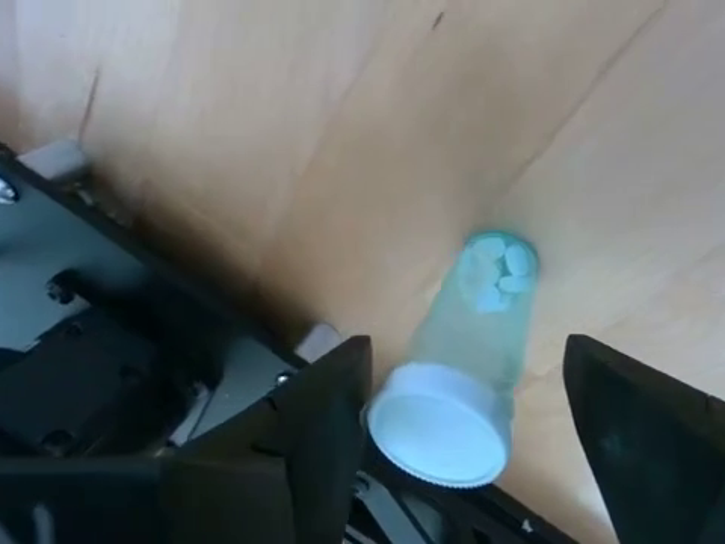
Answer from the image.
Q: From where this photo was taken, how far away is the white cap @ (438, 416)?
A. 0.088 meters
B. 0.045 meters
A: A
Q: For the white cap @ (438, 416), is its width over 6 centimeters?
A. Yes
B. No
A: B
